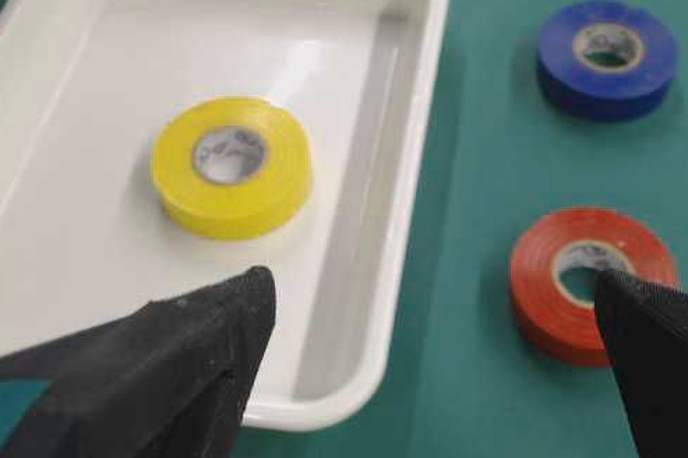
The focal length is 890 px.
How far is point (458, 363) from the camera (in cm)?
38.9
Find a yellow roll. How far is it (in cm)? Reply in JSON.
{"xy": [233, 165], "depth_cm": 43.9}
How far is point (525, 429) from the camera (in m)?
0.373
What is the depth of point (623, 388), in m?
0.151
